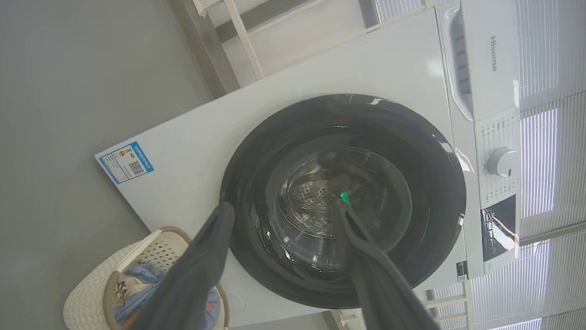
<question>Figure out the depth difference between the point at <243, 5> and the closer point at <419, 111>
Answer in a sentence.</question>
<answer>The point at <243, 5> is farther by 655mm.</answer>
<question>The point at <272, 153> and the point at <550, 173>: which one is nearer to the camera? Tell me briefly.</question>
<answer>The point at <272, 153>.</answer>
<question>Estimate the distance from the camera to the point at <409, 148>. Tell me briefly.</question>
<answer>About 426mm.</answer>
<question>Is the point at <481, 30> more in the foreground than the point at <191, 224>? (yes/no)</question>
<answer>Yes</answer>
